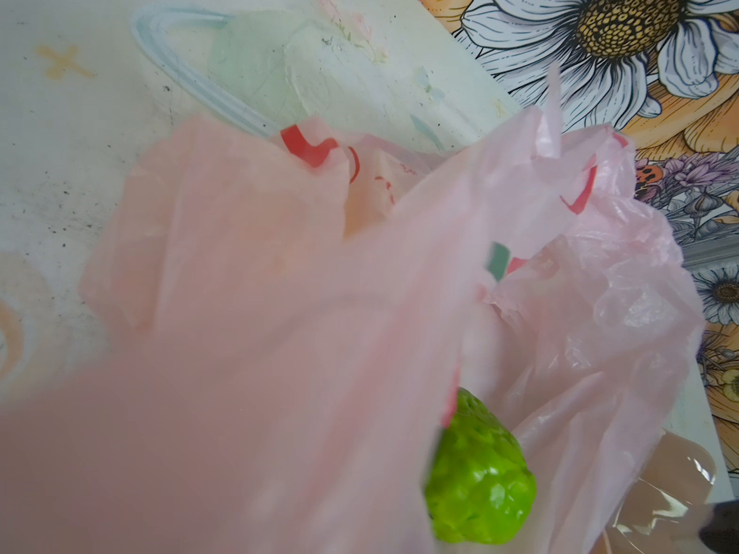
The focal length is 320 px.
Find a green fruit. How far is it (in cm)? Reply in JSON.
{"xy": [481, 488], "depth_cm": 14.7}
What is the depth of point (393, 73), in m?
0.316
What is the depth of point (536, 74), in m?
0.439
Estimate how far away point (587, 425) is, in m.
0.201
